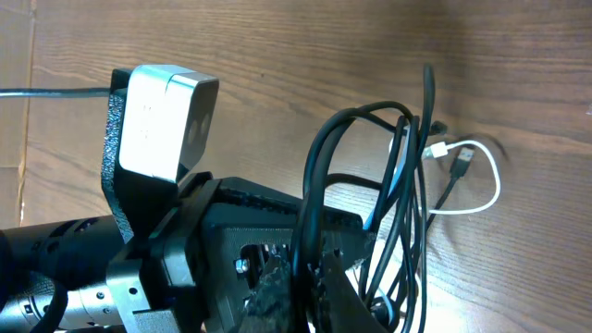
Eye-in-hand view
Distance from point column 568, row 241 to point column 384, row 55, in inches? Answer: 10.3 in
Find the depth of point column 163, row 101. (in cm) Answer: 10.8 cm
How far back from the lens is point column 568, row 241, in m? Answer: 0.279 m
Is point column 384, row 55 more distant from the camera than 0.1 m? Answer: yes
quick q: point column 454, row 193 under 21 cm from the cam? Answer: no
